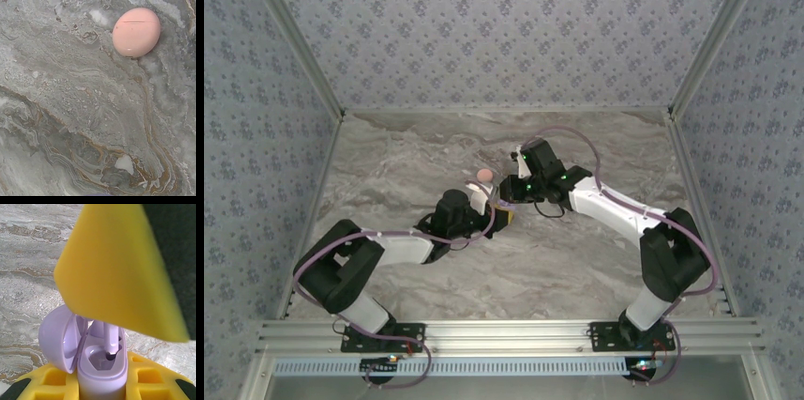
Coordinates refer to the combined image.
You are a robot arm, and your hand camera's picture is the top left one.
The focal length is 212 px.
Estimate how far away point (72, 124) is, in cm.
26.4
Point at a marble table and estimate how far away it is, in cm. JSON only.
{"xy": [30, 107], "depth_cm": 30.3}
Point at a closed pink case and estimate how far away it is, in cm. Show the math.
Position in the image: (136, 32)
Endpoints: (124, 14), (149, 51)
Span in the image = sqrt((149 - 124)^2 + (51 - 14)^2) = 45 px
Physical span: about 4.8 cm
Depth = focal length * physical span / span in the image = 212 * 4.8 / 45 = 22.6 cm
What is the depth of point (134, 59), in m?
0.230
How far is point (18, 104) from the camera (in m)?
0.317
